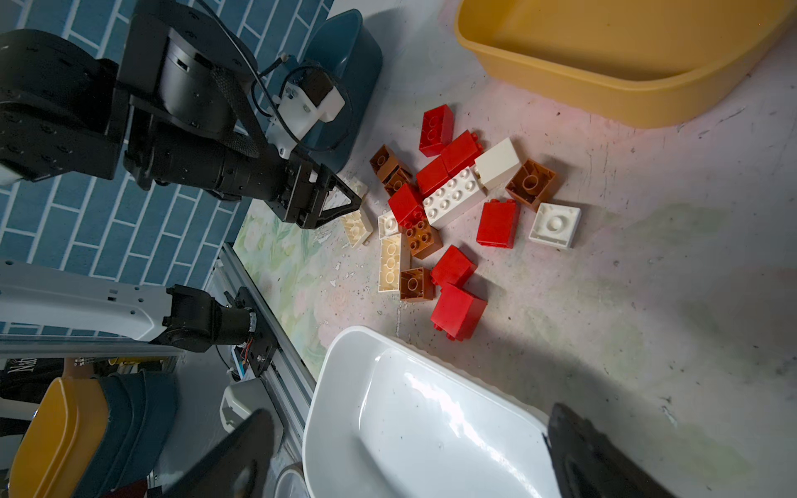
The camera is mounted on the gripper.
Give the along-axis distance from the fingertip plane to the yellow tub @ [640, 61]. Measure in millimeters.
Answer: Still 218 mm.
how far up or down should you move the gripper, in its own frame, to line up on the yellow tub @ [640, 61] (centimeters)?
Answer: You'd move 12.0 cm up.
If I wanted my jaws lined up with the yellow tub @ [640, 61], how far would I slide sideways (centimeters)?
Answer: Close to 19.9 cm right.
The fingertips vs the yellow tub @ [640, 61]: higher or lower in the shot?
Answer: The fingertips are lower in the shot.
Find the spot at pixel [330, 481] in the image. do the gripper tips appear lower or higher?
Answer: The gripper tips are higher in the image.
